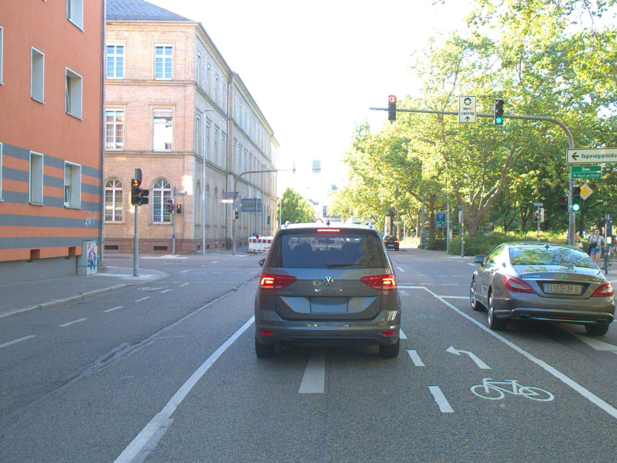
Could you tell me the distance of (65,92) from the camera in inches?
787

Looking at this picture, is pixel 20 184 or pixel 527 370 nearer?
pixel 527 370

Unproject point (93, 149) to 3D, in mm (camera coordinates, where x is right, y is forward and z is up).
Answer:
(-7298, 22273, 2670)

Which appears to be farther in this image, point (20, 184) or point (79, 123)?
point (79, 123)

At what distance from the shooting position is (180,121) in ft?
132

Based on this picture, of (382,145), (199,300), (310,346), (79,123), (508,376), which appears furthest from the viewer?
(382,145)

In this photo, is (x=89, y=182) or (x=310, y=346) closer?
(x=310, y=346)

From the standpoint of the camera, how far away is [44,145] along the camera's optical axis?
18.6 meters

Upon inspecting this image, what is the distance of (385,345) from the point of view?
25.2 feet

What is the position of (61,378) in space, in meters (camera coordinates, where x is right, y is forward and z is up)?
(-2.66, 7.08, -1.51)

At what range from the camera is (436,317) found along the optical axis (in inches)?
460

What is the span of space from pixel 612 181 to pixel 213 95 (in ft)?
100

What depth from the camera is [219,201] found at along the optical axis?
43700 mm

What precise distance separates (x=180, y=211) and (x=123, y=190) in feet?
13.1

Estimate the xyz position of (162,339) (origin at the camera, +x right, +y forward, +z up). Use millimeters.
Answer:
(-2116, 9444, -1485)

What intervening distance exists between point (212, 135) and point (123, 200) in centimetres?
863

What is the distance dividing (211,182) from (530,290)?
38.1 m

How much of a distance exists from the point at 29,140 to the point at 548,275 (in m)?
14.1

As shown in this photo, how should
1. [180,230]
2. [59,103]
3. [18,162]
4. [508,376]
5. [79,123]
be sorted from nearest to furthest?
[508,376] → [18,162] → [59,103] → [79,123] → [180,230]

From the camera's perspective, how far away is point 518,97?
47735mm

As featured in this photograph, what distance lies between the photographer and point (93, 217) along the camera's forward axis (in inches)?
884

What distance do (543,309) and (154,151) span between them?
34.0 meters

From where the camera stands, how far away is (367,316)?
23.9 feet
